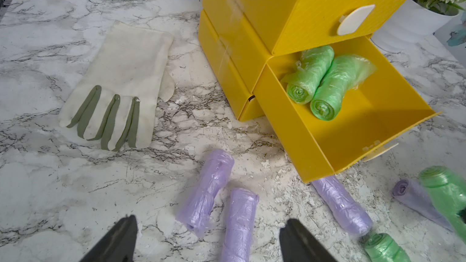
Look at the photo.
How far forward along the gripper's axis does the crinkly green roll at (316, 58) sit relative to the gripper's fingertips? Answer in centimeters. Answer in a sentence.
Answer: The gripper's remaining advance to be level with the crinkly green roll at (316, 58) is 23 centimetres.
Which vertical way does the arm shift, in its camera's picture, to aim straight at the crinkly green roll at (316, 58)? Answer in a sentence.
Answer: To line up on the crinkly green roll at (316, 58), the camera view shows the gripper should go up.
left/right distance from the fingertips to the pale rubber glove at (111, 104)
Answer in centimeters. Answer in a sentence.
Answer: Compared with the fingertips, the pale rubber glove at (111, 104) sits off to the side by 16 centimetres left.
How far is the bottom drawer at (243, 103) from my fingertips? Answer in centimeters. Answer in a sentence.
Answer: The bottom drawer at (243, 103) is located 24 centimetres from the end effector's fingertips.
For this image, determine the depth of the pale rubber glove at (111, 104). Answer in centimeters. Answer in a sentence.
Answer: The pale rubber glove at (111, 104) appears at a camera distance of 34 centimetres.
Is the crinkly green roll at (316, 58) right of the gripper or left of it? Answer in a sentence.
Answer: Aligning the TCP with the crinkly green roll at (316, 58) requires a shift to the right.
